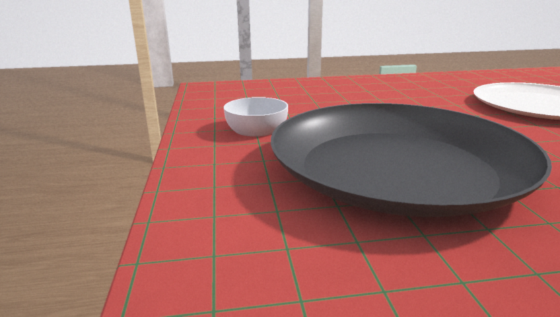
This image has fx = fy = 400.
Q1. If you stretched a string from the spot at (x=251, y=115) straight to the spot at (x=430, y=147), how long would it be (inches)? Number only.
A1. 7.7

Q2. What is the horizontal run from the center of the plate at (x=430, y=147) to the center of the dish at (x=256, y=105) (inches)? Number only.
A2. 6.4

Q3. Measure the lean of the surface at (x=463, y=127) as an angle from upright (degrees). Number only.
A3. 47

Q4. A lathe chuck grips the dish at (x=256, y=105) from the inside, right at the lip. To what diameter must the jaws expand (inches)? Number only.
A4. 2.6

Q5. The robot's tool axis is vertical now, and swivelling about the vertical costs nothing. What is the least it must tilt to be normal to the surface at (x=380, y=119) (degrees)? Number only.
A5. 39

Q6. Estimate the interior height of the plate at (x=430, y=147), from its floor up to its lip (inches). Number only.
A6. 0.9

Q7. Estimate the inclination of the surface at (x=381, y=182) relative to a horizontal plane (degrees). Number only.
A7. 0

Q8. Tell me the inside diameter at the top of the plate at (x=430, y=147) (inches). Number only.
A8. 8.1

